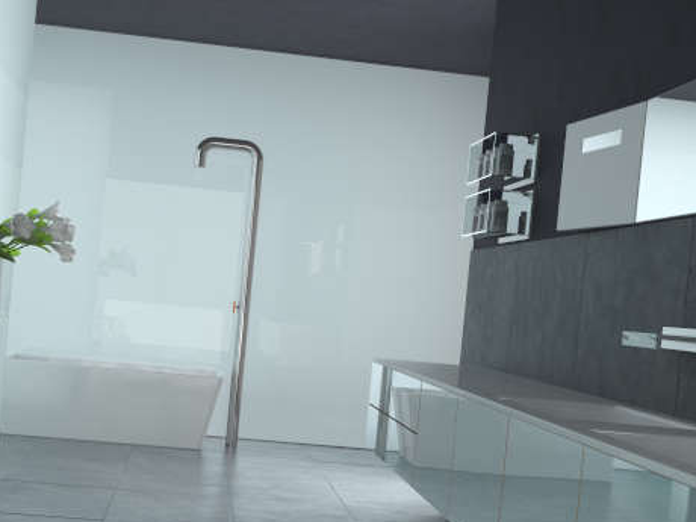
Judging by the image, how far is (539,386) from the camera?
658 centimetres

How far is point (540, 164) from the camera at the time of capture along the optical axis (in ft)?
25.3

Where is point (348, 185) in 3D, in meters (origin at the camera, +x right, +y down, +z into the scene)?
(0.01, -0.73, 13.18)

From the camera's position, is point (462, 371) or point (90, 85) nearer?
point (462, 371)

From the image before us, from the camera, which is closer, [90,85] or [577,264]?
[577,264]

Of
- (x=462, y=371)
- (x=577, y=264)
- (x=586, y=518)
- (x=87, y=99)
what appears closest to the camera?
(x=586, y=518)

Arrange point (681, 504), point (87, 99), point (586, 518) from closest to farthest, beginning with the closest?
point (681, 504), point (586, 518), point (87, 99)

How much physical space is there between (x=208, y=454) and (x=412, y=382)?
5.01m

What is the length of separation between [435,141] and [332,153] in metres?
1.03

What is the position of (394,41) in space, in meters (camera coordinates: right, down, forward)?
(0.41, -1.96, 12.15)

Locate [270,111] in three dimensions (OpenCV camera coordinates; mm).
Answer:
(-753, -1444, 13110)

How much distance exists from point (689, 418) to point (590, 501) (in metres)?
1.42

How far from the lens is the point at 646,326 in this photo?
5563 millimetres

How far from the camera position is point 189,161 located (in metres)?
13.0

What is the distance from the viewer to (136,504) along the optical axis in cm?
850

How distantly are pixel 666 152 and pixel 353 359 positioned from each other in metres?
7.87

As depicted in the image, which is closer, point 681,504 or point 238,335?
point 681,504

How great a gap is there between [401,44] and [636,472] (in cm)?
924

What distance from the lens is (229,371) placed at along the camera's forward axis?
13007 millimetres

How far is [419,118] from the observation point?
13276 millimetres

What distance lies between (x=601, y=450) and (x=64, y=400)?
8649mm

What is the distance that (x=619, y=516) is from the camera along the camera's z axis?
344cm

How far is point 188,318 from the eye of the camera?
13.0 metres
